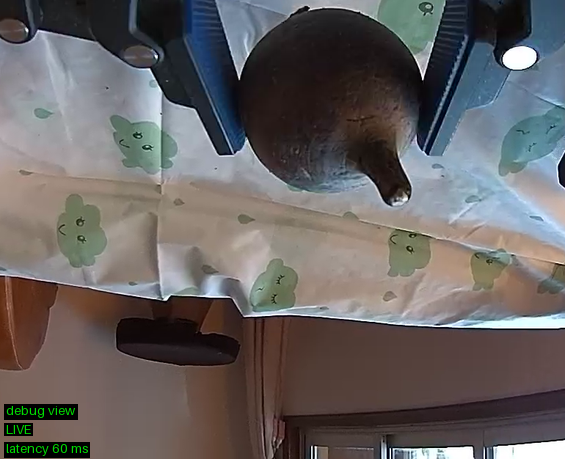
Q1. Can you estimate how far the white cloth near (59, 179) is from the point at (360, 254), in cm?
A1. 26.4 centimeters

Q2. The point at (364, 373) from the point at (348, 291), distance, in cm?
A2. 160.4 centimeters

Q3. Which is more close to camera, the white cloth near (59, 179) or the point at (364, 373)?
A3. The white cloth near (59, 179)

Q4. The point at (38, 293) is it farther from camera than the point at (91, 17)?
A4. Yes

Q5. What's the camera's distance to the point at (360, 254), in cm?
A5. 39.1 centimeters

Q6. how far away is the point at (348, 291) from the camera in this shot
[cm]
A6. 40.8 centimeters

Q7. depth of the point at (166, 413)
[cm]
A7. 229.0 centimeters

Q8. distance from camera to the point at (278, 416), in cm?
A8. 225.3 centimeters

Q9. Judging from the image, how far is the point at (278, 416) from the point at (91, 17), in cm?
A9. 241.4 centimeters

